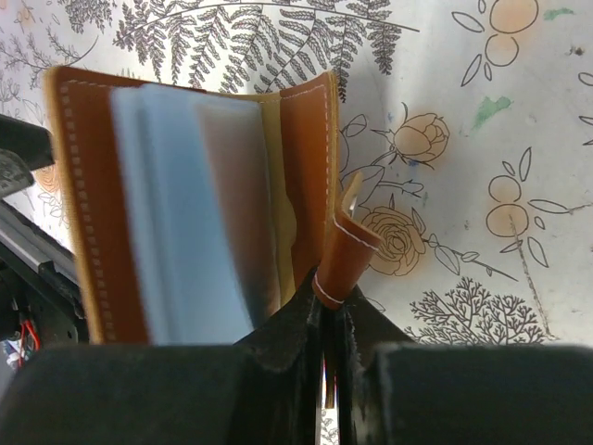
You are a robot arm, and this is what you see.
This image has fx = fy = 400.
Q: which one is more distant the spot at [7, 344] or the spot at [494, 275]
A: spot at [7, 344]
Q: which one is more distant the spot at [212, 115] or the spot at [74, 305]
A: spot at [74, 305]
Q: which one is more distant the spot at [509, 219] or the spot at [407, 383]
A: spot at [509, 219]
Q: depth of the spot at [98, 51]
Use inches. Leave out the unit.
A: 8.9
